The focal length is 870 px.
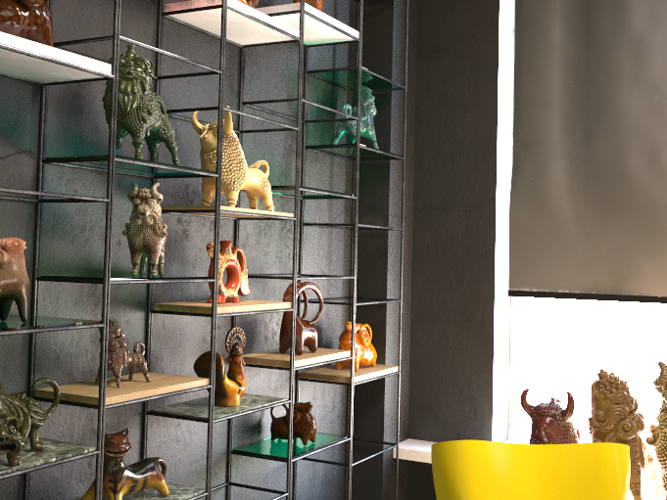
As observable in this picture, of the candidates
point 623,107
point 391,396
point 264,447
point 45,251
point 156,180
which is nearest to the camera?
point 45,251

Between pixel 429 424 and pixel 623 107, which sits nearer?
pixel 623 107

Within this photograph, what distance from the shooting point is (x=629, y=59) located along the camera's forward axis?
3914 mm

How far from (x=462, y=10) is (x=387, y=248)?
127cm

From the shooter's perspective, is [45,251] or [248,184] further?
[248,184]

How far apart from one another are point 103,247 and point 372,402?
1.89 metres

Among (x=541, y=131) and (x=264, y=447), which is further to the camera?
(x=541, y=131)

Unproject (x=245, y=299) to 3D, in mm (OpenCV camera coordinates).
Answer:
(-335, 189, 3300)

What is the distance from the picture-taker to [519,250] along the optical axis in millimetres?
4163

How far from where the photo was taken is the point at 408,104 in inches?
172

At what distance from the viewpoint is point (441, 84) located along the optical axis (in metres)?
4.37

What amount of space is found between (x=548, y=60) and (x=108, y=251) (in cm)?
258

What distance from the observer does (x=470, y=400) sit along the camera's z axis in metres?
4.27

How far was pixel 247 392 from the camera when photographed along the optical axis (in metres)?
3.44

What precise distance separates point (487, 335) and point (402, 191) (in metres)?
0.82

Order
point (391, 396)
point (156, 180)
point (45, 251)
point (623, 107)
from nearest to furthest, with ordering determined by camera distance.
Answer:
point (45, 251) < point (156, 180) < point (623, 107) < point (391, 396)

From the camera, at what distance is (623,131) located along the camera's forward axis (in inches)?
154

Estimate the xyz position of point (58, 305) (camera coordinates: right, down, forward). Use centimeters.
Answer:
(-81, 16, 255)

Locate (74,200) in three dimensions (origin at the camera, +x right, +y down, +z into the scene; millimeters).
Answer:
(-715, -138, 2389)

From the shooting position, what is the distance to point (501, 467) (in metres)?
2.82

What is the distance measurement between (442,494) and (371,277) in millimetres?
1519

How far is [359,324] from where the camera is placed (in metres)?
3.92

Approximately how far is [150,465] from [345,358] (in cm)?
114
